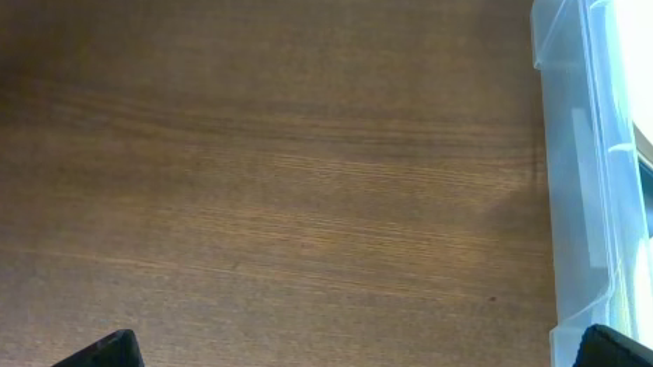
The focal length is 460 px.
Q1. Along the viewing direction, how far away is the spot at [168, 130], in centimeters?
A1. 37.1

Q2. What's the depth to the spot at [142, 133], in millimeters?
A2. 372

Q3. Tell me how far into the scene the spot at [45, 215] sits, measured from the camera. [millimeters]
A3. 354

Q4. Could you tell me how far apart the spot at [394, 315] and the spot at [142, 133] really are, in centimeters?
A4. 24.0

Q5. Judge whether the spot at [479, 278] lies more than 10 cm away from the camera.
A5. yes

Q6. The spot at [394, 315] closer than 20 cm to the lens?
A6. no

